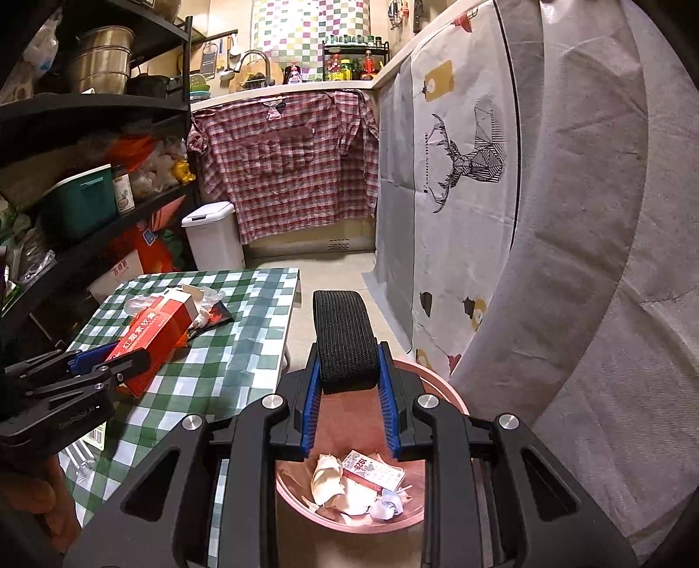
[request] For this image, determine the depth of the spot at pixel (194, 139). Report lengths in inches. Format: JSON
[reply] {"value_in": 34.4}
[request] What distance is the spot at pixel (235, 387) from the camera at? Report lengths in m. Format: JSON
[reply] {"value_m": 0.289}
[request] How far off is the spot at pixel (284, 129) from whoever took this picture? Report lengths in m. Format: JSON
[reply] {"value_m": 0.962}
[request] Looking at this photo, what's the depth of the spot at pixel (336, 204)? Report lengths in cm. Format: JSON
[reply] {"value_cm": 113.7}
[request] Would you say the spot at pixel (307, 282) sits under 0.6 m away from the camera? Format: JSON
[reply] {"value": false}
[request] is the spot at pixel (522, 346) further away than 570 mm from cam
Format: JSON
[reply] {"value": false}
